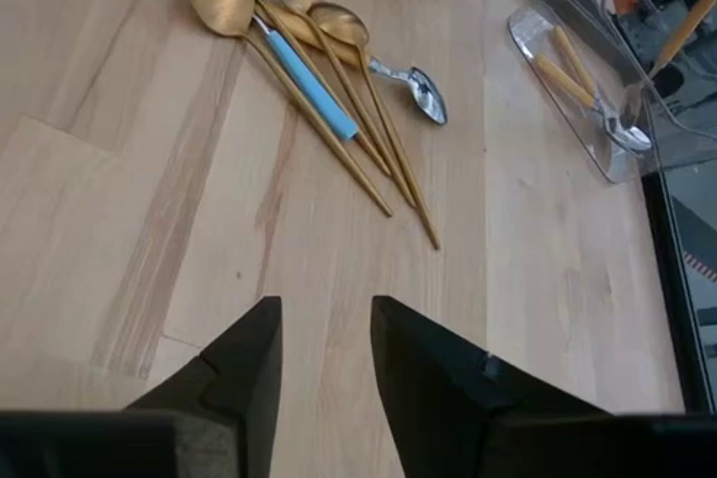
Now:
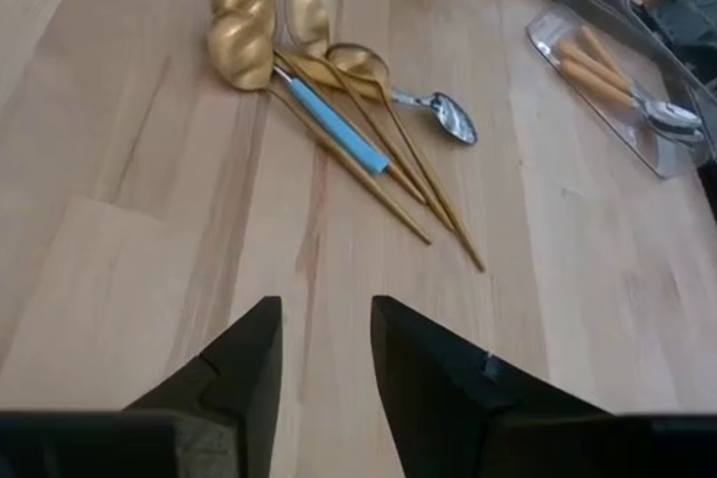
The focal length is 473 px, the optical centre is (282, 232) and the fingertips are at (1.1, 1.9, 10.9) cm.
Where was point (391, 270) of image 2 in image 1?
[350, 238]
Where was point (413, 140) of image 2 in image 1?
[385, 112]
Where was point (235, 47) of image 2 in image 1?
out of view
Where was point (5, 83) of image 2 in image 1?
out of view
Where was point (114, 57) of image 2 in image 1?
out of view
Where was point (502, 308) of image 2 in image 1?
[451, 289]
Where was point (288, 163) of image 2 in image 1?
[258, 116]
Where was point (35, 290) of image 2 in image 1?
out of view
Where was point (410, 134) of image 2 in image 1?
[383, 106]
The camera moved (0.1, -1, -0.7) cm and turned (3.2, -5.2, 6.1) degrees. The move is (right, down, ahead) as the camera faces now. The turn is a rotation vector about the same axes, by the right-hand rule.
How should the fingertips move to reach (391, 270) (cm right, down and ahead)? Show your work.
Same point in image 1: (350, 238)
Lens distortion: small
With the camera's turn undone = (350, 238) rotated by (-3.2, 5.2, -6.1) degrees = (396, 255)
Shift in y = 255 - 270 = -15 px
Pixels from centre = 255 - 232 = 23 px
Depth = (focal length · move down - pixels from centre · move ahead) / shift = (473 · (-1) - 23 · (-0.7)) / (-15) = (-473 - (-16.1)) / (-15) = -456.9 / (-15) = 30.5 cm
Right of the camera = (x - centre x) · depth / focal length = (391 - 282) · 30.5 / 473 = 7.0 cm
Down from the camera = (y - centre y) · depth / focal length = (270 - 232) · 30.5 / 473 = 2.5 cm
Offset = (right, down, depth) - fingertips = (7.0, 2.5, 30.5) - (1.1, 1.9, 10.9) = (5.9, 0.6, 19.6) cm
Between the fingers? no
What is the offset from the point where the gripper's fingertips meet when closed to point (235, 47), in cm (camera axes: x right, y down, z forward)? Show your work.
Same point in image 1: out of view, so can't triangulate
Estimated depth ≈ 29.5 cm
Right of the camera = (x - centre x) · depth / focal length = (235 - 282) · 29.5 / 473 = -2.9 cm
Down from the camera = (y - centre y) · depth / focal length = (47 - 232) · 29.5 / 473 = -11.5 cm
Offset = (right, down, depth) - fingertips = (-2.9, -11.5, 29.5) - (1.1, 1.9, 10.9) = (-4.0, -13.4, 18.6) cm
Between the fingers? no
